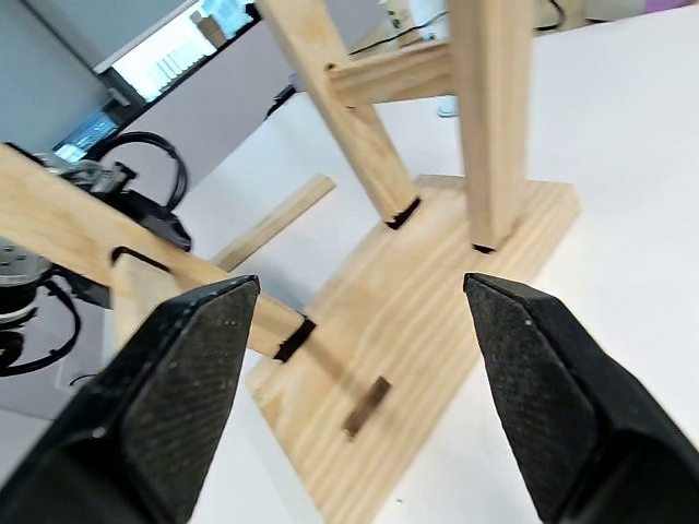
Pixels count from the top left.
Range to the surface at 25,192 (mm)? 165
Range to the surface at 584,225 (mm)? 214
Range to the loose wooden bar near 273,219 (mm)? 467
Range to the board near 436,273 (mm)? 241
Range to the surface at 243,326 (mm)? 91
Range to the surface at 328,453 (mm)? 201
